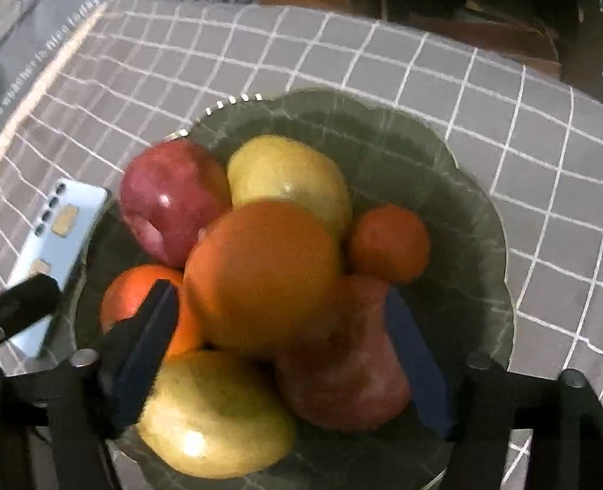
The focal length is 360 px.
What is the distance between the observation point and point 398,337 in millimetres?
104

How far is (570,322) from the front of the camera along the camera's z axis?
15.2 centimetres

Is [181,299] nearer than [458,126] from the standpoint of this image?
Yes

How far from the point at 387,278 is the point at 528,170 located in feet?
0.399

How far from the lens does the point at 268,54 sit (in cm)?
26.3

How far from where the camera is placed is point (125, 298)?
0.594ft

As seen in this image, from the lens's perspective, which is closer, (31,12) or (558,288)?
(558,288)

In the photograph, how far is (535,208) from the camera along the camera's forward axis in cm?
18.7

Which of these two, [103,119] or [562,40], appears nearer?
[103,119]

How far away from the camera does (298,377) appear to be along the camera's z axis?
146 mm

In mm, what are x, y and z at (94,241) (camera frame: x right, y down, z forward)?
(-136, 1, 208)

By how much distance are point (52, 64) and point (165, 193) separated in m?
0.354

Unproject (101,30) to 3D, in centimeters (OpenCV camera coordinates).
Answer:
(-24.5, -25.6, 33.0)

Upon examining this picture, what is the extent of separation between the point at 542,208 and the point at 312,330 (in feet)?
0.519

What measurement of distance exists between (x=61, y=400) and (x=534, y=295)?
21.0cm

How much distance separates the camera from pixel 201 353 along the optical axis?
17.2cm

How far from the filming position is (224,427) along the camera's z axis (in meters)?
0.141

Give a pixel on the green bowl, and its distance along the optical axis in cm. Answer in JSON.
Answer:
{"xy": [481, 193], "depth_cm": 15.8}
